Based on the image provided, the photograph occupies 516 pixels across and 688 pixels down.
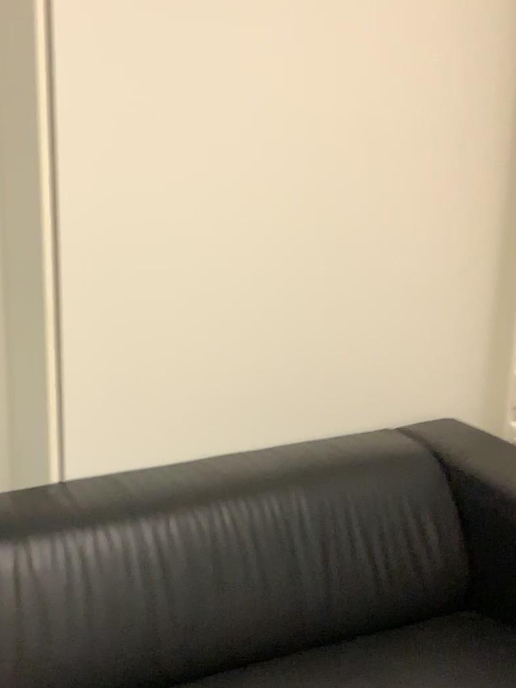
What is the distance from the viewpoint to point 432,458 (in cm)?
229

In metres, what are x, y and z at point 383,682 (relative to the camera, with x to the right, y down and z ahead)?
(0.23, 0.61, 1.93)

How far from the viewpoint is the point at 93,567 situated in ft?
6.01

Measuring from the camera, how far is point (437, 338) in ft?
8.01

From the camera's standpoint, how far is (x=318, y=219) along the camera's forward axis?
2.20 meters

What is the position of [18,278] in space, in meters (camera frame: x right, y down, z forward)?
(-0.49, -0.13, 2.15)

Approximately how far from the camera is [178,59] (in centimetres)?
196

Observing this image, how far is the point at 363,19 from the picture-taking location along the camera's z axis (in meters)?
2.14

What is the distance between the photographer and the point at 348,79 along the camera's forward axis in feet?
7.07

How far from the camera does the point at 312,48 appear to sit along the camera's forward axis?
2.10 m

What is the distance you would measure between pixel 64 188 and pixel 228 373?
53 cm

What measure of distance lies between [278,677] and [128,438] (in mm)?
539

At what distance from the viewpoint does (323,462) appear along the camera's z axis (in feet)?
7.14

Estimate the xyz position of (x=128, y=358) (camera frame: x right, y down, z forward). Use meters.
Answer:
(-0.25, 0.03, 2.06)
